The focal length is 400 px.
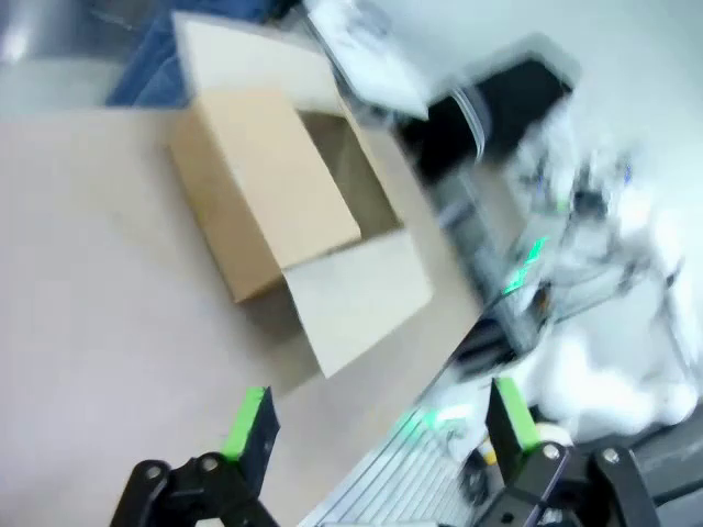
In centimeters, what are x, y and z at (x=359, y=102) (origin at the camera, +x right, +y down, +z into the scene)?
(0.0, -55.5, 113.2)

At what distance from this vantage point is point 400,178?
3.456 ft

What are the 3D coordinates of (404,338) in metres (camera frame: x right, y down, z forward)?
(0.089, 0.109, 0.772)

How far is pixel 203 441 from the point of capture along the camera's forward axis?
38.0 cm

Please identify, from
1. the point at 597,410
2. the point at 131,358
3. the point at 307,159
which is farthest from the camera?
the point at 597,410

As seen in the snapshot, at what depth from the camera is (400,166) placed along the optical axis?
108.4 cm

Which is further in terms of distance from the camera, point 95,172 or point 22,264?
point 95,172

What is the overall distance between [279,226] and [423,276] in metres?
0.347

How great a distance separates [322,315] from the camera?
470 millimetres

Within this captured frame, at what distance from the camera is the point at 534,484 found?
0.280 ft

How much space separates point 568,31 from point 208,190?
3.130 m

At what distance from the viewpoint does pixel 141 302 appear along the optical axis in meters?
0.386

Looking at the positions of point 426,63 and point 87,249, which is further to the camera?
point 426,63

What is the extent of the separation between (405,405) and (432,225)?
0.570 m

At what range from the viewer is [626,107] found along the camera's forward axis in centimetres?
235.4

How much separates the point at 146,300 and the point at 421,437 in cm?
74.5

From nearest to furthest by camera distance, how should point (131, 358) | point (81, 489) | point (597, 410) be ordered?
point (81, 489)
point (131, 358)
point (597, 410)

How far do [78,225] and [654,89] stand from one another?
348.1cm

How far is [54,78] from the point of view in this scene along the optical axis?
3.595 ft

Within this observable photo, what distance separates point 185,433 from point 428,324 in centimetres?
60.7

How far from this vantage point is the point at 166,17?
0.922 m

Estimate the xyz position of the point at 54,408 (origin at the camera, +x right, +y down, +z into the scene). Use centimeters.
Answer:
(-27.5, 11.3, 27.1)

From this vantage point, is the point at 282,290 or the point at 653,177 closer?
the point at 282,290
